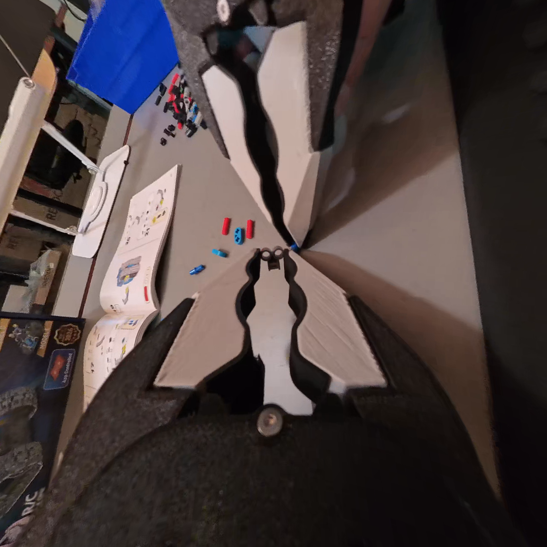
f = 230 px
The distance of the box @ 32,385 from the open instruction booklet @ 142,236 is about 9.7 in.
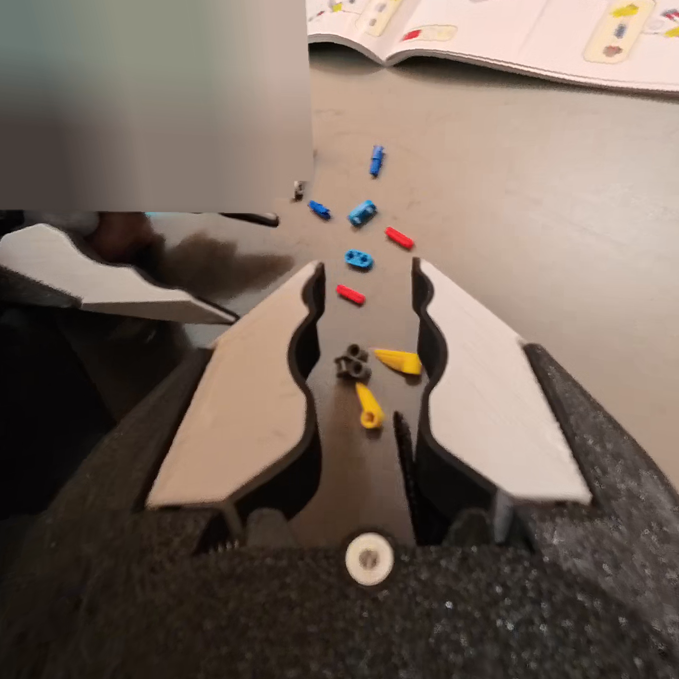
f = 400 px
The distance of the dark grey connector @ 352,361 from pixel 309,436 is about 4.0 in.
